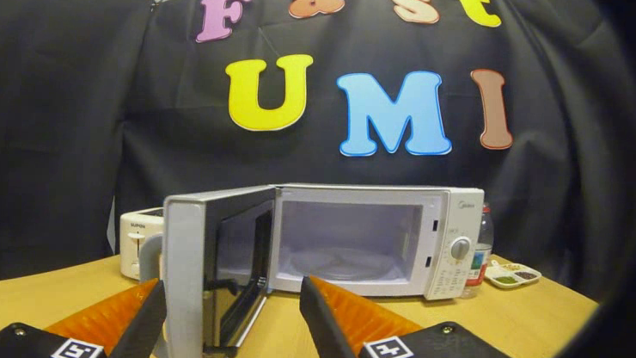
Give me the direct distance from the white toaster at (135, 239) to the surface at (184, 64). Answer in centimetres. I get 82.7 centimetres.
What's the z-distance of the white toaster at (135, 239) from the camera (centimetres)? It's 45.9 centimetres away.
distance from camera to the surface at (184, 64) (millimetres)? That's 924 millimetres.
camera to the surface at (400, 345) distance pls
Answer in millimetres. 77 millimetres from the camera.
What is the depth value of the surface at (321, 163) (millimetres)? The camera is 841 millimetres from the surface at (321, 163).
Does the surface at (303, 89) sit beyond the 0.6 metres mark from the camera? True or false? true
